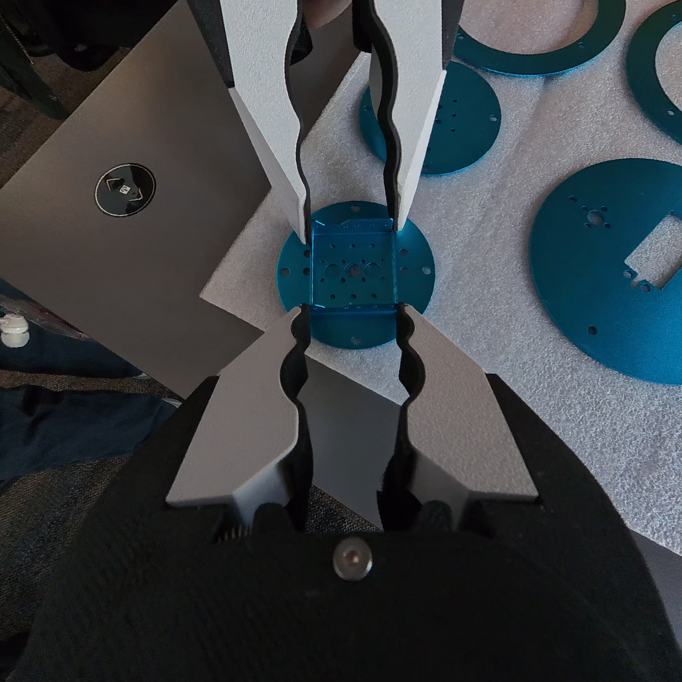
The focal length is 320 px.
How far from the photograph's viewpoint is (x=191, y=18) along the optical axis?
0.696 ft

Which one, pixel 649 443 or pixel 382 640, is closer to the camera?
pixel 382 640

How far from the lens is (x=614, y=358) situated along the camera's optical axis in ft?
0.471

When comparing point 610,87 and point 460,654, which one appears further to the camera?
point 610,87

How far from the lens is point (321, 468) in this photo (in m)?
0.150

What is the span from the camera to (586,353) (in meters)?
0.146

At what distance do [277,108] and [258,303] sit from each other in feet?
0.273

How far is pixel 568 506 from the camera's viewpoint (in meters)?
0.059

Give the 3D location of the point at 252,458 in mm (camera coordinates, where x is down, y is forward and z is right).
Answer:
(25, 72, -19)

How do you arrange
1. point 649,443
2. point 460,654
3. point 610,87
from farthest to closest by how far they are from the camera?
point 610,87
point 649,443
point 460,654

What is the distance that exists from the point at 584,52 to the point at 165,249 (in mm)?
265

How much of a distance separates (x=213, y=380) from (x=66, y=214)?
172mm

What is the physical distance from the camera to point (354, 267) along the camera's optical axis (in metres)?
0.161

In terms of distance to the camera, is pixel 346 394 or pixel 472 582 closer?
pixel 472 582

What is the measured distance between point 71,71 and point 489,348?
173.7 cm

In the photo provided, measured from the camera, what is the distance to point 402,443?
7.5 cm

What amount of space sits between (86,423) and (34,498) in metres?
0.507

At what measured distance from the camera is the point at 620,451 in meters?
0.137

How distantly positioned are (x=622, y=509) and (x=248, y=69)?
227 millimetres

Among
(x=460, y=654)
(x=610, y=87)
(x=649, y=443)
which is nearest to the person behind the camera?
(x=460, y=654)

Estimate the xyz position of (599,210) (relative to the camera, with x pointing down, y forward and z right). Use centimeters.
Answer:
(-6.8, 15.9, 13.5)

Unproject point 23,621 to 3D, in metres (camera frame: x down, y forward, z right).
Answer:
(0.656, 0.816, -0.738)

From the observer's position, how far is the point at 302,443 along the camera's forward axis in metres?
0.078
